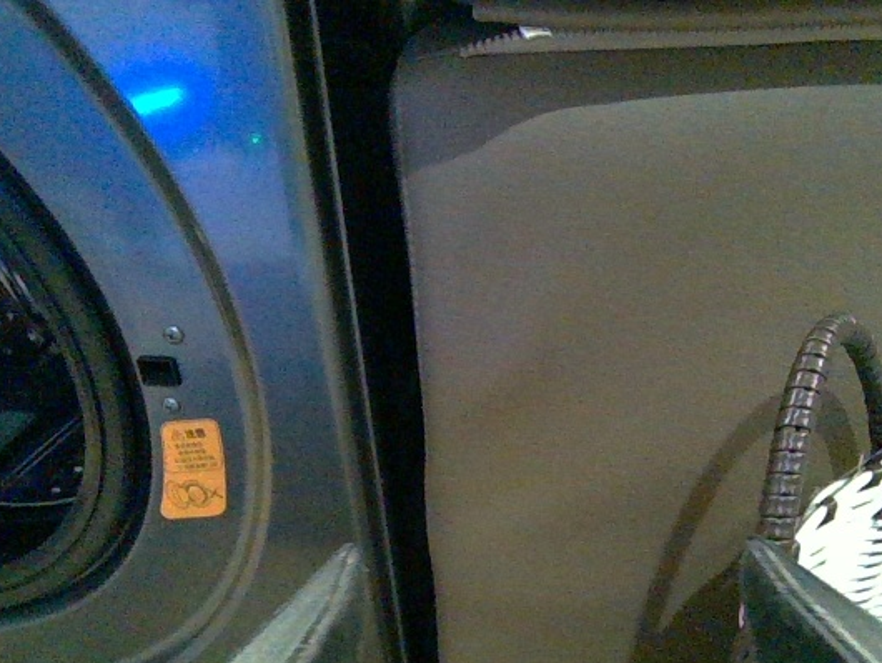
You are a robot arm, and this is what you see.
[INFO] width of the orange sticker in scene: 3.2 cm
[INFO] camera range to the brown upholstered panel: 28.5 cm
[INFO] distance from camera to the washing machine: 28.4 cm
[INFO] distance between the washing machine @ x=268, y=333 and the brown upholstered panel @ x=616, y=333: 14.9 cm
